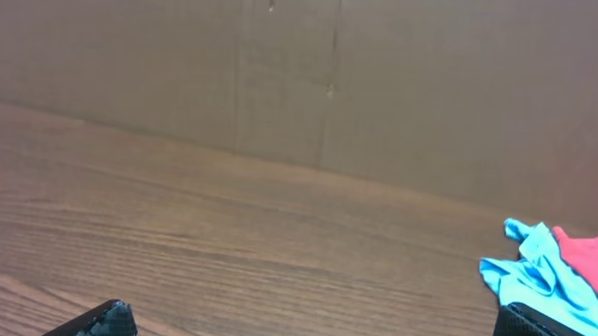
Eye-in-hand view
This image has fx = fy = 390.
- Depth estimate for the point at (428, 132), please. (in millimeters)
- 582 millimeters.
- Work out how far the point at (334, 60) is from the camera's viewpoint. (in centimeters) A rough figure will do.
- 58 centimeters.
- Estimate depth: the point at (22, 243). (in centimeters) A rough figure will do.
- 39 centimeters.
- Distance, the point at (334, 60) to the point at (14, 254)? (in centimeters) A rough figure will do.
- 45 centimeters.
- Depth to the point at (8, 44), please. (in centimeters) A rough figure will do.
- 71 centimeters.
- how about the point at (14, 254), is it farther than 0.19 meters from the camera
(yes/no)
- Yes.
